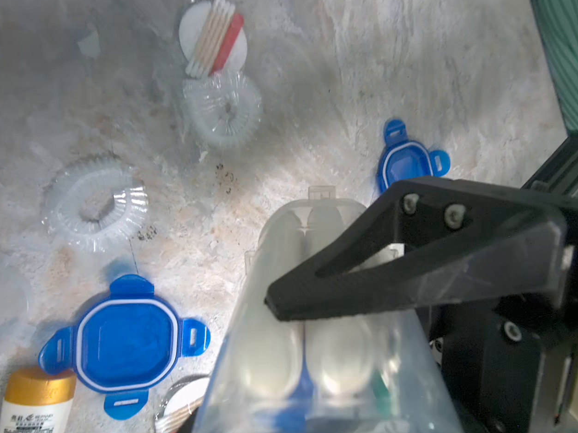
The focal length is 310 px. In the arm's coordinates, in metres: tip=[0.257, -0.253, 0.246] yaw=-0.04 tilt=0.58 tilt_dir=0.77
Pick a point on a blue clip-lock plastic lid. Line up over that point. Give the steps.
Blue clip-lock plastic lid: at (127, 343)
Going straight down, the gripper lands at: (225, 278)
Error right in the picture: about -0.085 m
Error up in the picture: about -0.047 m
Picture right, in the arm's axes = (cos(yaw), sin(yaw)) = (cos(-0.04), sin(-0.04)) = (0.999, -0.040)
Picture up, in the arm's axes = (-sin(yaw), cos(yaw)) = (0.040, 0.999)
Move = error right * picture right + error up * picture up = -0.085 * (0.999, -0.040) + (-0.047) * (0.040, 0.999) = (-0.087, -0.044) m
New position = tip + move = (0.257, -0.253) + (-0.087, -0.044) = (0.170, -0.297) m
Distance to move = sqrt((-0.087)^2 + (-0.044)^2) = 0.097 m
Lined up before the move (within 0.02 m)? 0.097 >= 0.02, so no
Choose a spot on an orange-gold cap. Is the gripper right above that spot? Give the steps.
Orange-gold cap: at (34, 387)
Going straight down, the gripper lands at: (225, 278)
Error right in the picture: about -0.144 m
Error up in the picture: about -0.064 m
Picture right, in the arm's axes = (cos(yaw), sin(yaw)) = (cos(-0.04), sin(-0.04)) = (0.999, -0.040)
Picture up, in the arm's axes = (-sin(yaw), cos(yaw)) = (0.040, 0.999)
Move = error right * picture right + error up * picture up = -0.144 * (0.999, -0.040) + (-0.064) * (0.040, 0.999) = (-0.146, -0.058) m
New position = tip + move = (0.257, -0.253) + (-0.146, -0.058) = (0.111, -0.311) m
Distance to move = sqrt((-0.146)^2 + (-0.058)^2) = 0.157 m
Lined up (within 0.02 m)? 0.157 >= 0.02, so no
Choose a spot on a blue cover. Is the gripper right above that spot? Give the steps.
Blue cover: at (407, 160)
Going straight down, the gripper lands at: (225, 278)
Error right in the picture: about 0.220 m
Error up in the picture: about 0.123 m
Picture right, in the arm's axes = (cos(yaw), sin(yaw)) = (cos(-0.04), sin(-0.04)) = (0.999, -0.040)
Picture up, in the arm's axes = (-sin(yaw), cos(yaw)) = (0.040, 0.999)
Move = error right * picture right + error up * picture up = 0.220 * (0.999, -0.040) + 0.123 * (0.040, 0.999) = (0.225, 0.114) m
New position = tip + move = (0.257, -0.253) + (0.225, 0.114) = (0.482, -0.139) m
Distance to move = sqrt(0.225^2 + 0.114^2) = 0.252 m
Lined up (within 0.02 m)? 0.252 >= 0.02, so no
